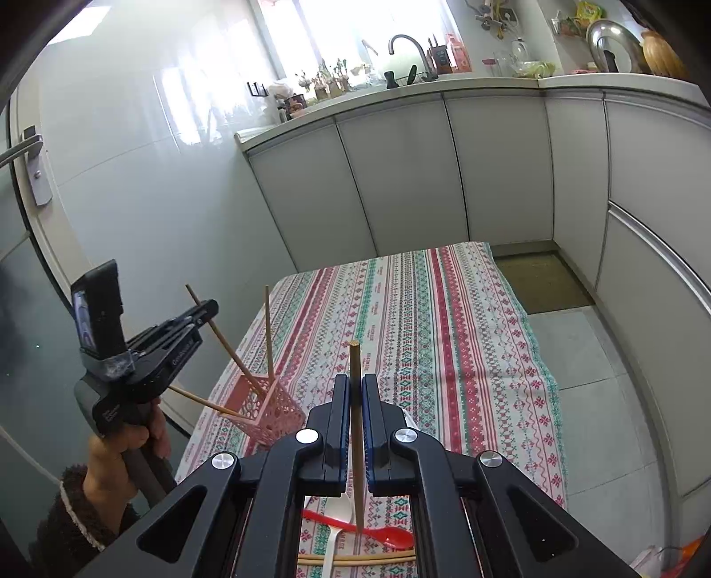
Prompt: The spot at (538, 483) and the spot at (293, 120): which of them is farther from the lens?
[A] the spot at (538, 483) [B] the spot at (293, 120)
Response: B

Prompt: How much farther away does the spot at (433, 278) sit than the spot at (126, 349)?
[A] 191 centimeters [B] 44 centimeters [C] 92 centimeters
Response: B

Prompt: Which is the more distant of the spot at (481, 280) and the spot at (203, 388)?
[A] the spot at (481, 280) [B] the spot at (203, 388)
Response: B

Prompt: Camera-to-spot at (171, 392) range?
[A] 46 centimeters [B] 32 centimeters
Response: A

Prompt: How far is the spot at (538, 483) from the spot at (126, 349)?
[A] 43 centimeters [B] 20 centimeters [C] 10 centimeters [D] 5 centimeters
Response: A

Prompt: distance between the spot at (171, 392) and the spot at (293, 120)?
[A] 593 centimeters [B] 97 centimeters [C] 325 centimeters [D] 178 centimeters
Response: B

